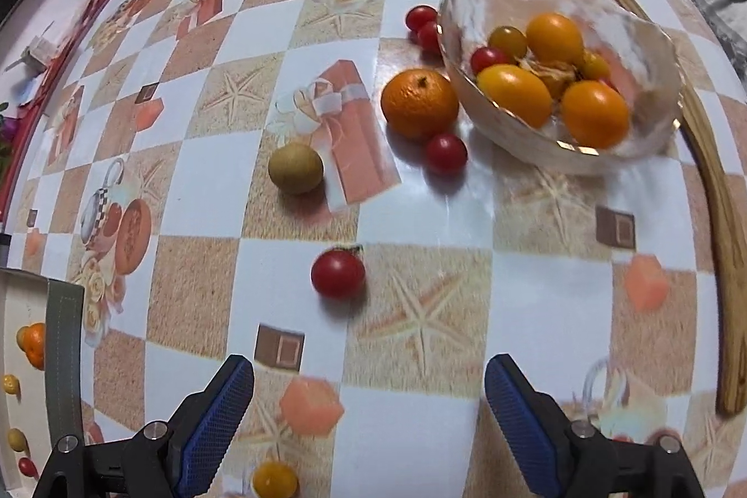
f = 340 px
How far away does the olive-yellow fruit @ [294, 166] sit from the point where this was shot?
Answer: 15.1 cm
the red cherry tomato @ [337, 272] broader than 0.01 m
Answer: yes
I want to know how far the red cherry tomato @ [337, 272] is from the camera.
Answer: 14.1 cm
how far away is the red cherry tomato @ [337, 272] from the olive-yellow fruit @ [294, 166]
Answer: 5.5 cm
